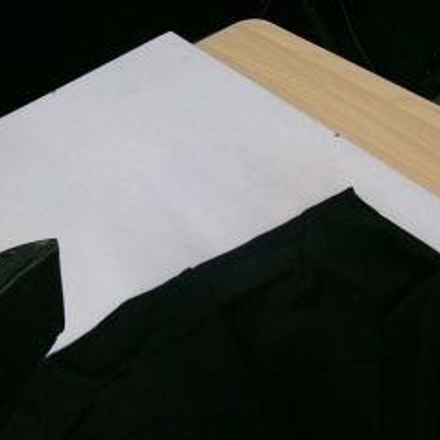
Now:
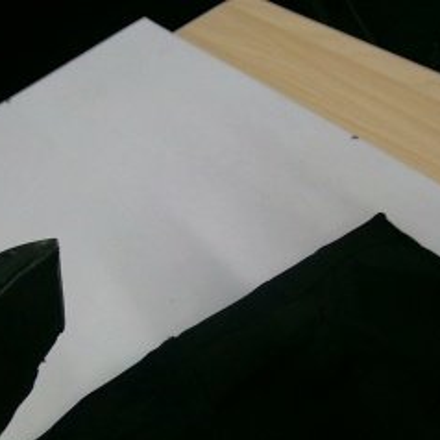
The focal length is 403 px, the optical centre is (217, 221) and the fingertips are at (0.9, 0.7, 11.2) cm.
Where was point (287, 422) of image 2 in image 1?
[272, 326]
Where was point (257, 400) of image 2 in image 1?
[251, 310]
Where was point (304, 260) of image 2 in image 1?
[291, 219]
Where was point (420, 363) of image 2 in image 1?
[371, 291]
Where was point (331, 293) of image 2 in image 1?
[309, 241]
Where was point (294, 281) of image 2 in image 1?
[284, 233]
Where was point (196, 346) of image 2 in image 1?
[207, 274]
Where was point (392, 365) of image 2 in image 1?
[350, 291]
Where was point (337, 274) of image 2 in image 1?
[314, 228]
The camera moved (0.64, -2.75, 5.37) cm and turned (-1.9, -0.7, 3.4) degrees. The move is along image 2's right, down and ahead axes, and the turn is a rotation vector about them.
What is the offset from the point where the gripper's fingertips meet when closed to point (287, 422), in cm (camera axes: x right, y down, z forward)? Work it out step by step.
Match in image 1: (272, 326)
Lens distortion: small
Without the rotation = (272, 326) rotated by (1.9, 0.7, -3.4) degrees = (282, 308)
Disparity in y = 308 − 422 = -114 px
Pixels from centre = 308 − 221 = 87 px
Depth = (focal length × move down − pixels from centre × move ahead) / disparity = (403 × (-2.75) − 87 × 5.37) / (-114) = (-1108.25 − 467.19) / (-114) = -1575.44 / (-114) = 13.8 cm
Right of the camera = (x − centre x) × depth / focal length = (287 − 217) × 13.8 / 403 = 2.4 cm
Down from the camera = (y − centre y) × depth / focal length = (422 − 221) × 13.8 / 403 = 6.9 cm
From the fingertips = (right, down, depth) − fingertips = (2.4, 6.9, 13.8) − (0.9, 0.7, 11.2) = (1.5, 6.2, 2.6) cm
If I closed now, would that point be between the fingertips? no
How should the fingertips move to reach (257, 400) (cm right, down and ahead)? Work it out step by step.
Match in image 1: (251, 310)
Lens distortion: small
Without the rotation = (251, 310) rotated by (1.9, 0.7, -3.4) degrees = (261, 294)
Disparity in y = 294 − 400 = -106 px
Pixels from centre = 294 − 221 = 73 px
Depth = (focal length × move down − pixels from centre × move ahead) / disparity = (403 × (-2.75) − 73 × 5.37) / (-106) = (-1108.25 − 392.01) / (-106) = -1500.26 / (-106) = 14.2 cm
Right of the camera = (x − centre x) × depth / focal length = (257 − 217) × 14.2 / 403 = 1.4 cm
Down from the camera = (y − centre y) × depth / focal length = (400 − 221) × 14.2 / 403 = 6.3 cm
From the fingertips = (right, down, depth) − fingertips = (1.4, 6.3, 14.2) − (0.9, 0.7, 11.2) = (0.5, 5.6, 3.0) cm
If I closed now, would that point be between the fingertips? no
